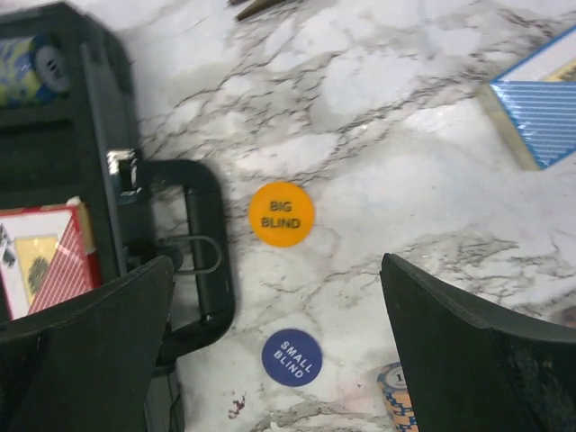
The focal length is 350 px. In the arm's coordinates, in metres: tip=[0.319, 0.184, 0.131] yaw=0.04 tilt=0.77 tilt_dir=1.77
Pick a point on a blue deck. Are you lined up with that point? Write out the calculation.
Blue deck: at (540, 100)
Spot straight below the gripper: (307, 228)
Error right in the picture ≈ 0.144 m
Error up in the picture ≈ 0.081 m
Picture right, in the arm's axes = (cos(yaw), sin(yaw)) = (cos(0.04), sin(0.04)) = (0.999, 0.040)
Picture up, in the arm's axes = (-sin(yaw), cos(yaw)) = (-0.040, 0.999)
Move = error right * picture right + error up * picture up = 0.144 * (0.999, 0.040) + 0.081 * (-0.040, 0.999) = (0.141, 0.087) m
Target = tip + move = (0.319, 0.184) + (0.141, 0.087) = (0.460, 0.271) m
Length of the move = sqrt(0.141^2 + 0.087^2) = 0.166 m
Lined up (within 0.02 m)? 0.166 >= 0.02, so no
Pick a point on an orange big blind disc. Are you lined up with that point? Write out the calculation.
Orange big blind disc: at (281, 213)
Spot straight below the gripper: (307, 228)
Error right in the picture ≈ -0.020 m
Error up in the picture ≈ 0.011 m
Picture right, in the arm's axes = (cos(yaw), sin(yaw)) = (cos(0.04), sin(0.04)) = (0.999, 0.040)
Picture up, in the arm's axes = (-sin(yaw), cos(yaw)) = (-0.040, 0.999)
Move = error right * picture right + error up * picture up = -0.020 * (0.999, 0.040) + 0.011 * (-0.040, 0.999) = (-0.020, 0.010) m
Target = tip + move = (0.319, 0.184) + (-0.020, 0.010) = (0.299, 0.194) m
Length of the move = sqrt((-0.020)^2 + 0.010^2) = 0.022 m
Lined up (within 0.02 m)? 0.022 >= 0.02, so no
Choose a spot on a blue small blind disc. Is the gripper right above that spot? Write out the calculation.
Blue small blind disc: at (292, 357)
Spot straight below the gripper: (307, 228)
Error right in the picture ≈ -0.013 m
Error up in the picture ≈ -0.104 m
Picture right, in the arm's axes = (cos(yaw), sin(yaw)) = (cos(0.04), sin(0.04)) = (0.999, 0.040)
Picture up, in the arm's axes = (-sin(yaw), cos(yaw)) = (-0.040, 0.999)
Move = error right * picture right + error up * picture up = -0.013 * (0.999, 0.040) + (-0.104) * (-0.040, 0.999) = (-0.009, -0.104) m
Target = tip + move = (0.319, 0.184) + (-0.009, -0.104) = (0.310, 0.080) m
Length of the move = sqrt((-0.009)^2 + (-0.104)^2) = 0.104 m
Lined up (within 0.02 m)? 0.104 >= 0.02, so no
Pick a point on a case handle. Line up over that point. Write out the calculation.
Case handle: at (211, 253)
Spot straight below the gripper: (307, 228)
Error right in the picture ≈ -0.068 m
Error up in the picture ≈ -0.016 m
Picture right, in the arm's axes = (cos(yaw), sin(yaw)) = (cos(0.04), sin(0.04)) = (0.999, 0.040)
Picture up, in the arm's axes = (-sin(yaw), cos(yaw)) = (-0.040, 0.999)
Move = error right * picture right + error up * picture up = -0.068 * (0.999, 0.040) + (-0.016) * (-0.040, 0.999) = (-0.067, -0.019) m
Target = tip + move = (0.319, 0.184) + (-0.067, -0.019) = (0.252, 0.165) m
Length of the move = sqrt((-0.067)^2 + (-0.019)^2) = 0.070 m
Lined up to begin with (within 0.02 m)? 0.070 >= 0.02, so no
